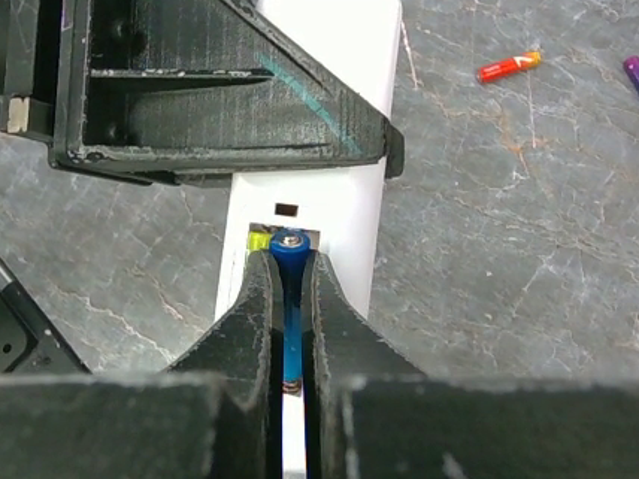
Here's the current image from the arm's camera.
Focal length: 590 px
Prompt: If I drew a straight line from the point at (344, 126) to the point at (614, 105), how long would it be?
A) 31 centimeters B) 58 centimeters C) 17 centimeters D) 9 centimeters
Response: A)

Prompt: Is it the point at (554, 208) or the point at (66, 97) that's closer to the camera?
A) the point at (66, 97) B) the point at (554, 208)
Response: A)

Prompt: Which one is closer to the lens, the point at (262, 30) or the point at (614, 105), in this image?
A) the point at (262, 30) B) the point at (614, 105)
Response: A)

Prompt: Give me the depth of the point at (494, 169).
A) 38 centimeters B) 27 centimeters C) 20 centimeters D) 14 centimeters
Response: A)

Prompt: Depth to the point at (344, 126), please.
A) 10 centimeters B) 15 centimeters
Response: B)

